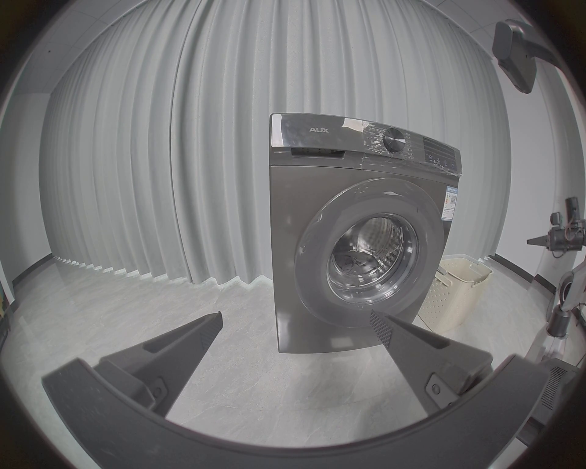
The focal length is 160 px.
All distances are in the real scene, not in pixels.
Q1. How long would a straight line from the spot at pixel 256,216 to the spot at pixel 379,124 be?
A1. 79.6 cm.

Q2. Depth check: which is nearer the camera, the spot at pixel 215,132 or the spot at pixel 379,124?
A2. The spot at pixel 379,124.

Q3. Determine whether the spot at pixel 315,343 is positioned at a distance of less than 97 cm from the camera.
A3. Yes.

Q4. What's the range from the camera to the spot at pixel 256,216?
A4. 95.6 cm.

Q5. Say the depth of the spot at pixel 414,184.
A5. 35.1 cm.

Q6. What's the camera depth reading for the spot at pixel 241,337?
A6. 66.0 cm.

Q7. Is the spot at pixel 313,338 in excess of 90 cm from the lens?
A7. No.

